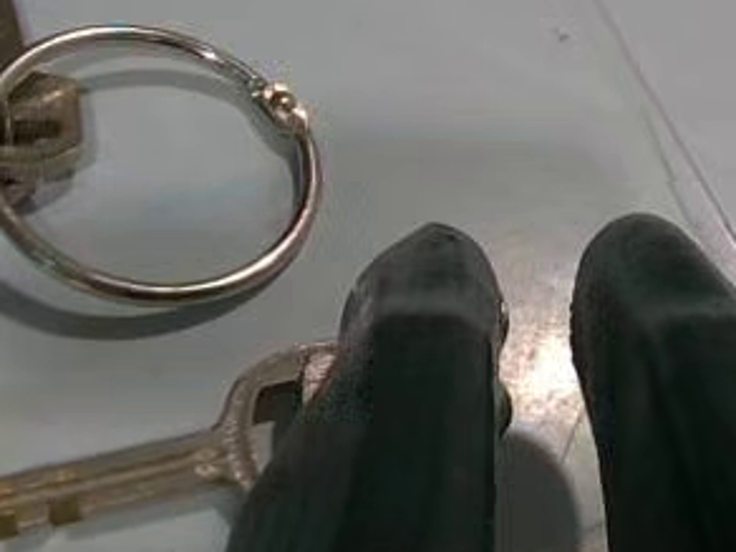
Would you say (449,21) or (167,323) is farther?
(449,21)

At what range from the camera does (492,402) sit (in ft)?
0.251

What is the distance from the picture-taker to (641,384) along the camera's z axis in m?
0.075

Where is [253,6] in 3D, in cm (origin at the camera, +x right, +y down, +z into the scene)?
(-1.8, -4.1, 15.6)

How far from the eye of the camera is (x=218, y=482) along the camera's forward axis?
11.3 cm

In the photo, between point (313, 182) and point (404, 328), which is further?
point (313, 182)

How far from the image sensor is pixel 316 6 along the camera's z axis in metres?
0.158

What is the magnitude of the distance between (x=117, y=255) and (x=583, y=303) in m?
0.061

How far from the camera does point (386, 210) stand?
13.6cm

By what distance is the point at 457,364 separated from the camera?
0.076 m

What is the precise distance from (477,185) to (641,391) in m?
0.070

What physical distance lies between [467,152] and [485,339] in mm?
67

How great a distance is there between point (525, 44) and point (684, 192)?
3.5 centimetres

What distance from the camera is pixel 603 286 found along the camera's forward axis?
0.292 feet

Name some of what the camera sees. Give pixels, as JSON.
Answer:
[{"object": "ring", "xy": [152, 157]}]

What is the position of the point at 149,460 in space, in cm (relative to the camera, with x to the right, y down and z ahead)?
(-2.3, 2.0, 11.3)

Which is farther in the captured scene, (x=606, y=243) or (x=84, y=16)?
(x=84, y=16)

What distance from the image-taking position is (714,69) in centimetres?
16.3
